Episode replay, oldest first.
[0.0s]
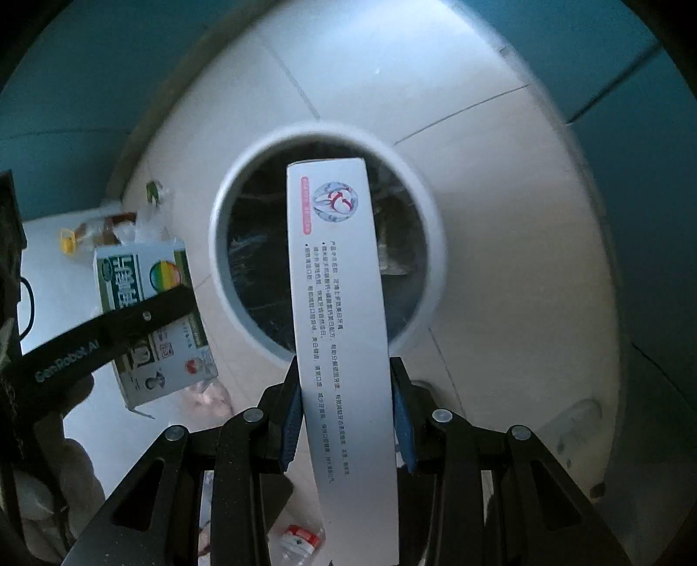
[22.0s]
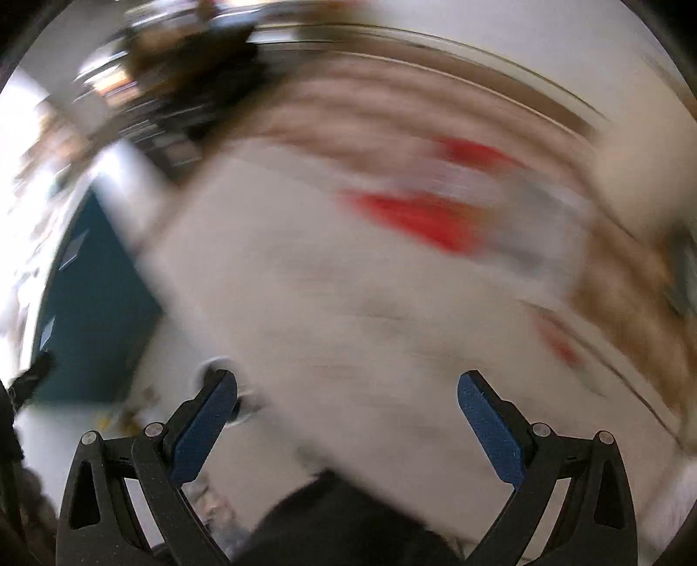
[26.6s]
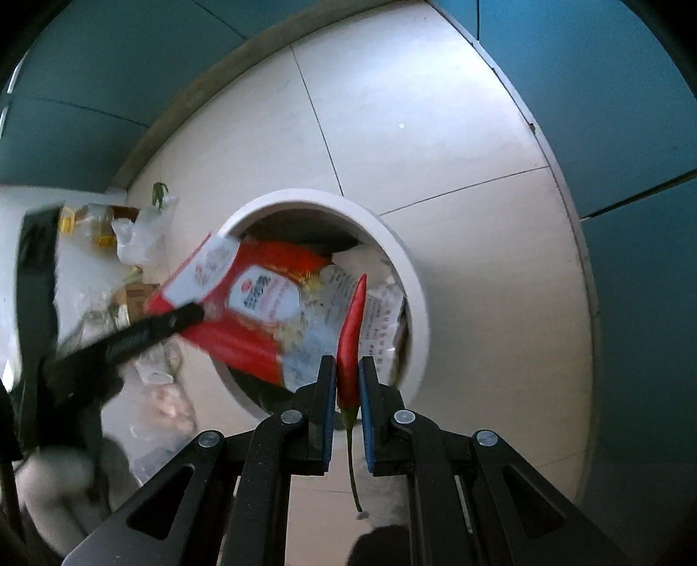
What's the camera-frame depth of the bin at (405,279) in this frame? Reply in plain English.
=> The estimated depth of the bin at (405,279) from the camera is 14.4 cm.
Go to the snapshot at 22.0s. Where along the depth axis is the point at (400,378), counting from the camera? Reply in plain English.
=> The point at (400,378) lies at roughly 21.2 cm from the camera.
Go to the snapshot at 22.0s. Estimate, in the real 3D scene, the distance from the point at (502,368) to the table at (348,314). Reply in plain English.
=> The Euclidean distance from the point at (502,368) to the table at (348,314) measures 14.3 cm.
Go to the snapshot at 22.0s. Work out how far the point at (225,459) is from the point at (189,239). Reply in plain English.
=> As the crow flies, the point at (225,459) to the point at (189,239) is 112.8 cm.
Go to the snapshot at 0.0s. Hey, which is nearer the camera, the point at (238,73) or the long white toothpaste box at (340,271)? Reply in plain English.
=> Out of the point at (238,73) and the long white toothpaste box at (340,271), closest to the camera is the long white toothpaste box at (340,271).
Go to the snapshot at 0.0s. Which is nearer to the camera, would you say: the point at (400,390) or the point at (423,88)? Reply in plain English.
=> In the comparison between the point at (400,390) and the point at (423,88), the closer to the camera is the point at (400,390).
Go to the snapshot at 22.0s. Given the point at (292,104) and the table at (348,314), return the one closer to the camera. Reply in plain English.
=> Looking at the point at (292,104) and the table at (348,314), what sits nearer the lens is the table at (348,314).
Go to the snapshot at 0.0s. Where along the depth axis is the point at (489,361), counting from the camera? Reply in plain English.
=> From the lens, the point at (489,361) is about 40.2 cm away.
